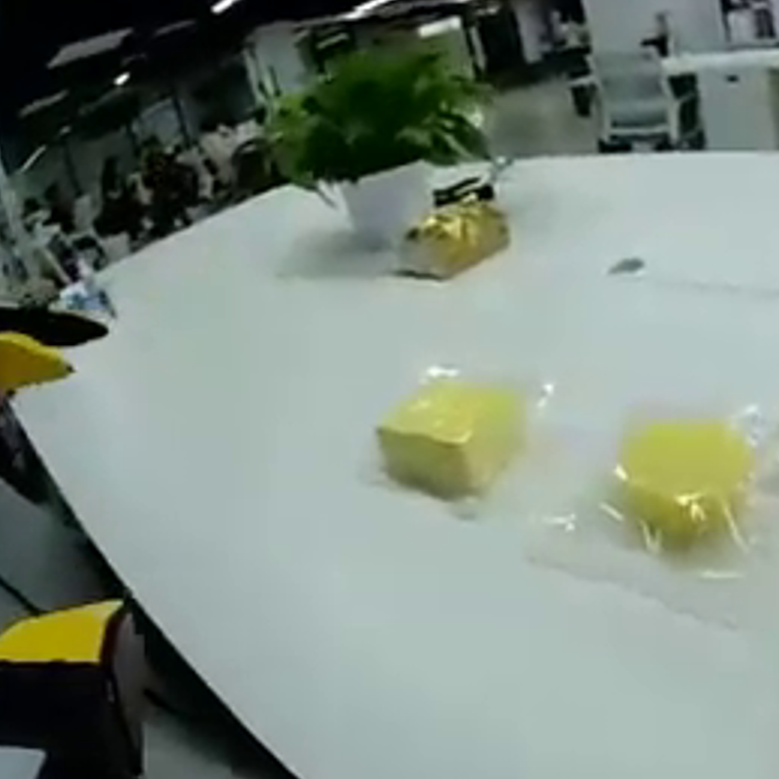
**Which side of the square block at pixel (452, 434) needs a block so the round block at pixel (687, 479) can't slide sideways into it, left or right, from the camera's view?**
Right.

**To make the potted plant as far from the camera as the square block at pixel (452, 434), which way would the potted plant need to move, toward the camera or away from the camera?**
Toward the camera.

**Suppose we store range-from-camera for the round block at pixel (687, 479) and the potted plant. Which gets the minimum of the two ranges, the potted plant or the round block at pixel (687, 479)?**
The round block.

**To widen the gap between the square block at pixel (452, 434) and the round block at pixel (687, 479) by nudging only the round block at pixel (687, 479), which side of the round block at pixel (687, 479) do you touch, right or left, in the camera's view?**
Left.

